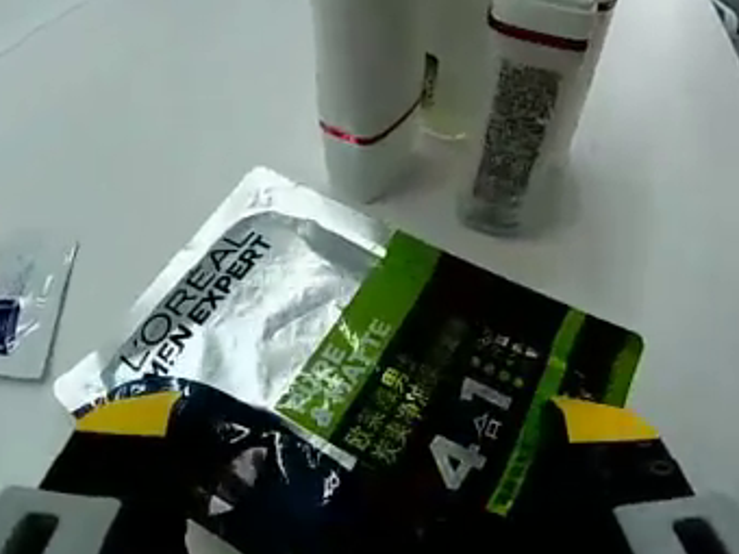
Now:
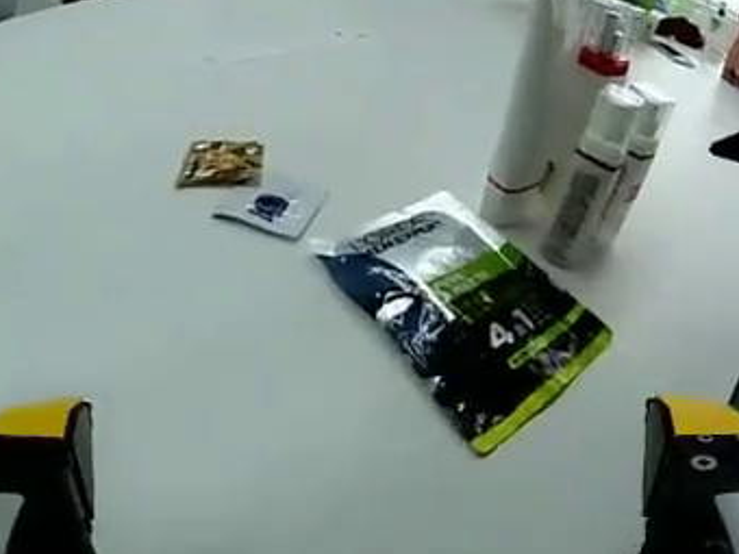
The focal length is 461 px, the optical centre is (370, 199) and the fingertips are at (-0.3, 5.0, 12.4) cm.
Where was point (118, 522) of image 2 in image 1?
out of view
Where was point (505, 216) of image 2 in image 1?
[375, 176]
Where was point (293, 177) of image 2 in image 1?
[24, 237]
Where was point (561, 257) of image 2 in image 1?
[505, 224]
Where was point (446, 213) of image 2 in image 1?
[271, 214]
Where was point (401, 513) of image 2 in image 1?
out of view
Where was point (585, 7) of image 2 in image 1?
out of view
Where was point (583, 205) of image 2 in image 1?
[534, 128]
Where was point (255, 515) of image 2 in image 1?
out of view
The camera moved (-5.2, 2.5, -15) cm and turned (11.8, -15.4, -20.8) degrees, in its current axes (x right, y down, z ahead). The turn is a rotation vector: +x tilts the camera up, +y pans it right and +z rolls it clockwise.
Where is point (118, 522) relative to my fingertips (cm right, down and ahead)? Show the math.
Same point in image 1: out of view, so can't triangulate
Depth by eye ~ 13.4 cm
Right of the camera ~ -10.5 cm
Down from the camera ~ 13.4 cm
From the fingertips = (right, down, depth) - fingertips = (-10.5, 13.4, 13.4) - (-0.3, 5.0, 12.4) = (-10.2, 8.4, 1.0) cm
Is that point where the fingertips would close? no
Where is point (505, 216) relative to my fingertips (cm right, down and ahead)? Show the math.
Same point in image 1: (375, 176)
Lens distortion: small
Without the rotation = (375, 176) rotated by (-11.8, 15.4, 20.8) degrees = (491, 298)
Disparity in y = 298 - 216 = 82 px
Pixels from centre = 298 - 199 = 99 px
Depth = (focal length * move down - pixels from centre * move ahead) / disparity = (461 * 2.5 - 99 * (-15)) / 82 = (1152.5 - (-1485)) / 82 = 2637.5 / 82 = 32.2 cm
Right of the camera ~ 9.7 cm
Down from the camera ~ 1.2 cm
From the fingertips = (right, down, depth) - fingertips = (9.7, 1.2, 32.2) - (-0.3, 5.0, 12.4) = (10.0, -3.8, 19.8) cm
Is that point where the fingertips would close? no
